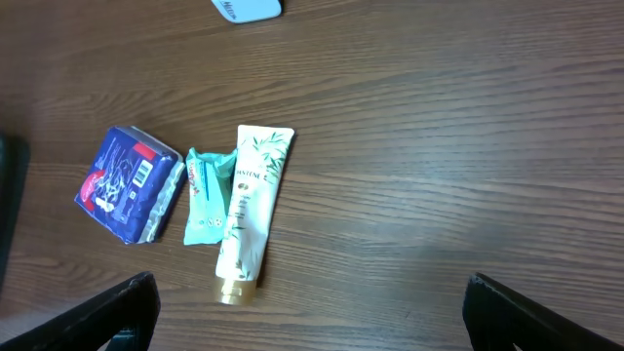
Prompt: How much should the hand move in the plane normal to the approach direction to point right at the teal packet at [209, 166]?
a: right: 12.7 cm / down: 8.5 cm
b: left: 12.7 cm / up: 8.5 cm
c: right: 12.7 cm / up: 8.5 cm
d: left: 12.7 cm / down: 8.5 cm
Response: d

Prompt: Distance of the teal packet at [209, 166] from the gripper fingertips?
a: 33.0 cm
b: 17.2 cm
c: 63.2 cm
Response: a

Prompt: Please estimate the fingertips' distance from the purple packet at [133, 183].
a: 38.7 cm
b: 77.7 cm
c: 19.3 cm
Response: a

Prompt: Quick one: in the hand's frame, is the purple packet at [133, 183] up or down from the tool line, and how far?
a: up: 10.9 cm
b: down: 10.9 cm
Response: b

